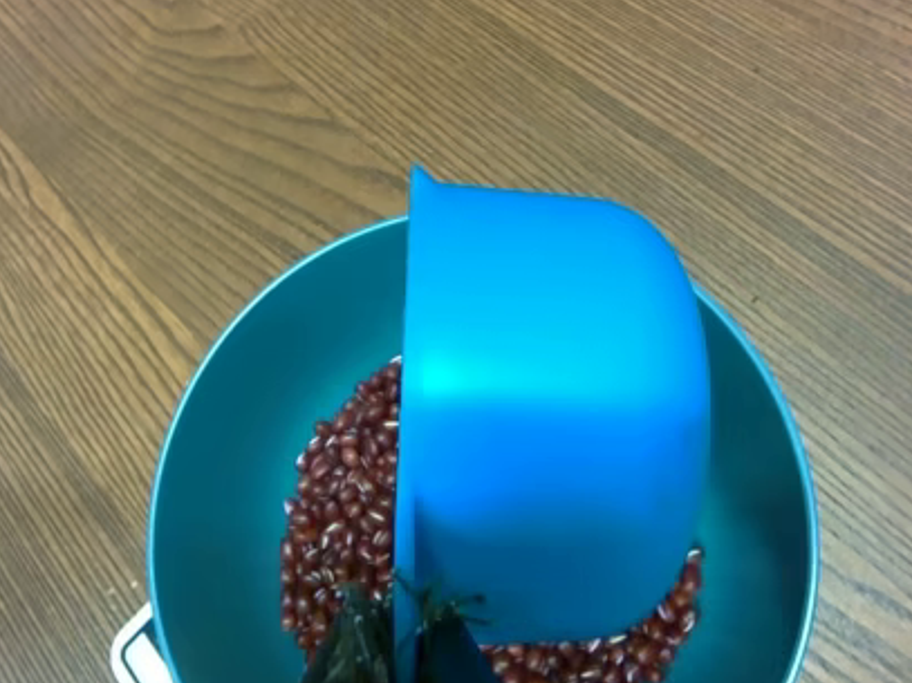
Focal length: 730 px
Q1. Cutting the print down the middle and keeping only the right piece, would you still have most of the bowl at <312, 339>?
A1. no

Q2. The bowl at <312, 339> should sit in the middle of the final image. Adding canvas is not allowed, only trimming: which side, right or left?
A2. right

